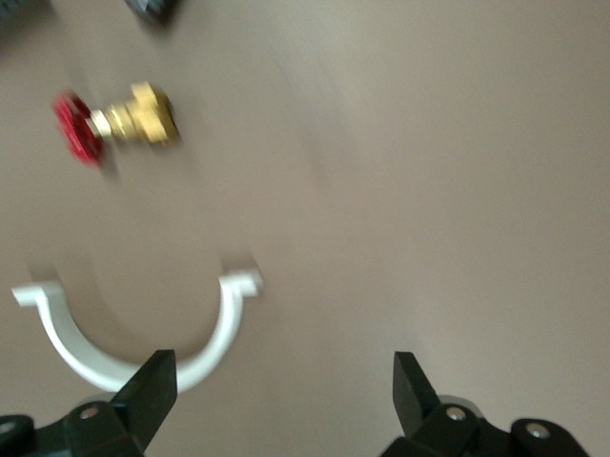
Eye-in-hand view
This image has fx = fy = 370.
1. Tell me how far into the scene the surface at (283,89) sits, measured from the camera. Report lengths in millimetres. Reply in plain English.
281 mm or so.
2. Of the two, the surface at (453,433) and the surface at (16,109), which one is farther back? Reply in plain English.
Probably the surface at (16,109).
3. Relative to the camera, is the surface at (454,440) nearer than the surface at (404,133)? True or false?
true
